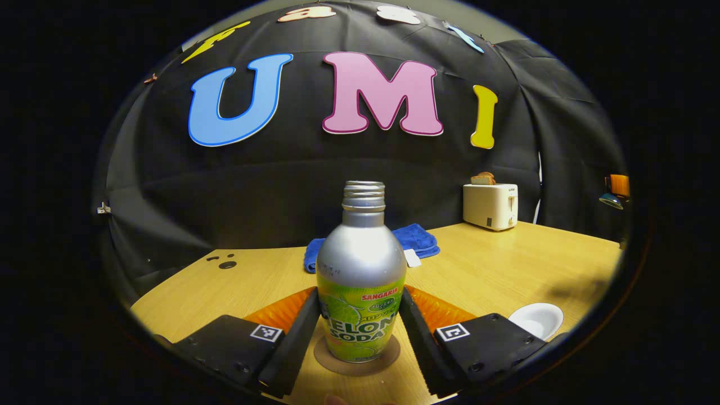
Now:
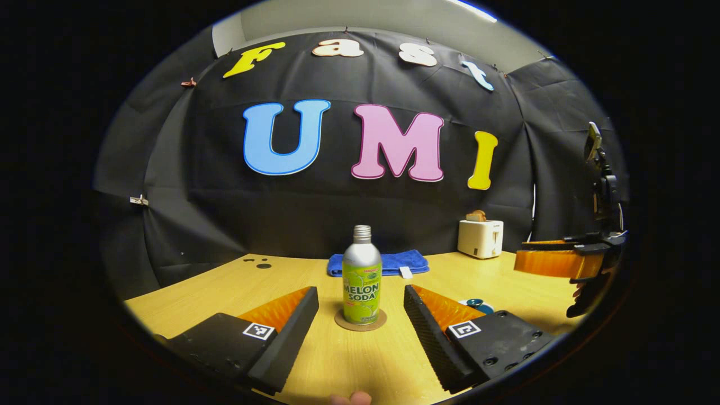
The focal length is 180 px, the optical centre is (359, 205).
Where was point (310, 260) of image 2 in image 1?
[284, 251]
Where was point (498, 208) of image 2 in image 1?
[504, 171]
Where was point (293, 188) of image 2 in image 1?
[251, 159]
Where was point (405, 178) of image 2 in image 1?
[396, 132]
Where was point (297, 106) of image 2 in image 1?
[252, 64]
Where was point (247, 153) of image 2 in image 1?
[192, 127]
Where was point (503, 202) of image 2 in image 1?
[508, 164]
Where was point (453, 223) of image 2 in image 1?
[455, 188]
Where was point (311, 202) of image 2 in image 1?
[273, 173]
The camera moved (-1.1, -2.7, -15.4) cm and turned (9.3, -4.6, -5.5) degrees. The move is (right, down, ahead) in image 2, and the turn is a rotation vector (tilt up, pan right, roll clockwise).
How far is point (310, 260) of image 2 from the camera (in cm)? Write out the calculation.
In image 1: (284, 251)
Lens distortion: too large to triangulate
Depth ~ 59.6 cm
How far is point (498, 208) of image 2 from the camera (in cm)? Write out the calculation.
In image 1: (504, 171)
Lens distortion: too large to triangulate
Depth ~ 66.5 cm
